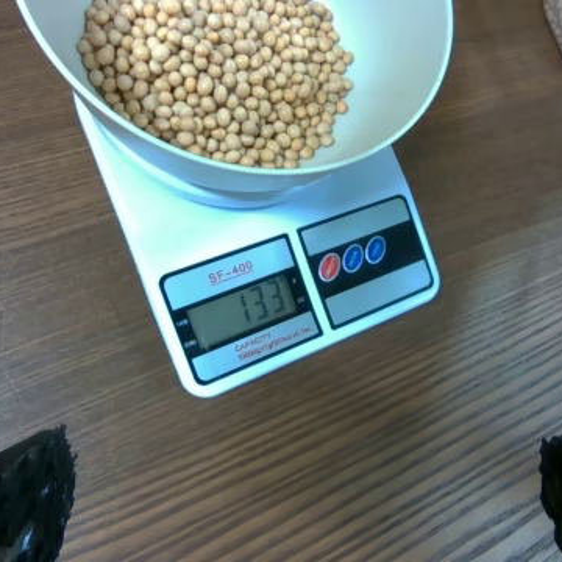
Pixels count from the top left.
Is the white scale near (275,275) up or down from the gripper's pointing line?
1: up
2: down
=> 2
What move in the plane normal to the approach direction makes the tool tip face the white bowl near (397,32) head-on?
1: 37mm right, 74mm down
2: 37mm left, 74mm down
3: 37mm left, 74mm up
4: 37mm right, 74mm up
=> 4
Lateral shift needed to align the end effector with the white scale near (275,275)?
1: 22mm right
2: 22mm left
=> 2
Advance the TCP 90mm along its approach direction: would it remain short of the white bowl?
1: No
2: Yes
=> 2
